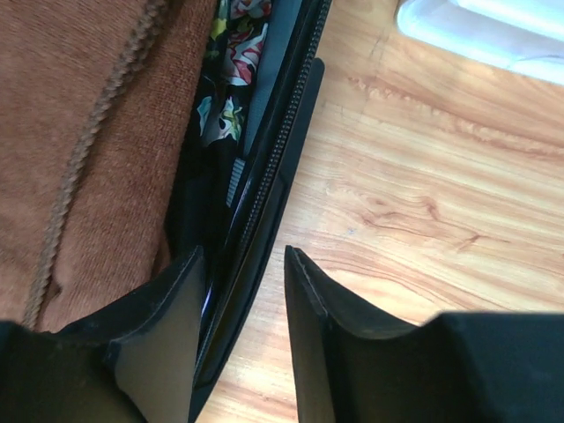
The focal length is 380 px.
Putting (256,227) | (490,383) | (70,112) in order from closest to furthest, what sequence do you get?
1. (490,383)
2. (70,112)
3. (256,227)

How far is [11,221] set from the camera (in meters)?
0.13

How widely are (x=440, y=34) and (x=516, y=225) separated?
142mm

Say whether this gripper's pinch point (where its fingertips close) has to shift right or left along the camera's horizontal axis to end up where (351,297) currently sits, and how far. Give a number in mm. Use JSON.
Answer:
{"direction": "right", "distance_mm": 38}

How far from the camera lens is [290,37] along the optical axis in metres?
0.15

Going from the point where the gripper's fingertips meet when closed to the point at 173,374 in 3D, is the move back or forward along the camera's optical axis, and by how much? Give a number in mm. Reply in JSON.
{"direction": "back", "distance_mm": 62}

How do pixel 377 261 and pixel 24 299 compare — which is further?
pixel 377 261

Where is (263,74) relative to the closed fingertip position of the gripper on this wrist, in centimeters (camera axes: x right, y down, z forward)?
(1.3, -7.8, 1.8)

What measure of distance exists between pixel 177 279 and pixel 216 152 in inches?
2.93

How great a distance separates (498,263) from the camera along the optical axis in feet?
0.94

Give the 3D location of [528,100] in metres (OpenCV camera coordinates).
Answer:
(0.159, -0.073, 0.260)

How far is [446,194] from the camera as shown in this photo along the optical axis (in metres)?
0.27

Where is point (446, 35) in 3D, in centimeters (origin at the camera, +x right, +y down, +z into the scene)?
(9.9, -10.6, 23.7)

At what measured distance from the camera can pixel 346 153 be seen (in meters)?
0.26

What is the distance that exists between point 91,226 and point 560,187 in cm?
29.8

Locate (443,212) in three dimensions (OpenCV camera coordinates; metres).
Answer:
(0.112, 0.001, 0.276)

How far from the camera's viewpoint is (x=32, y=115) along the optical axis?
12.5 centimetres

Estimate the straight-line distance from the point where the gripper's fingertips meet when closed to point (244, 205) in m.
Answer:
0.02

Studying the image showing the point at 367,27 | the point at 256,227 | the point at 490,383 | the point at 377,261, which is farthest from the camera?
the point at 377,261

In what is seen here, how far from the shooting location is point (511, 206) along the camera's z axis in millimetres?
277

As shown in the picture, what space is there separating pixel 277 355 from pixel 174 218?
0.18 m

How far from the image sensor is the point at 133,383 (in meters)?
0.06

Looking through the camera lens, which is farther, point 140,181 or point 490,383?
point 140,181

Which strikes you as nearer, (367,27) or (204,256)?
(204,256)

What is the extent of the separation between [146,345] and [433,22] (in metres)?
0.25

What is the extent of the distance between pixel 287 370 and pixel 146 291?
234 mm

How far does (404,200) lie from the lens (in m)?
0.27
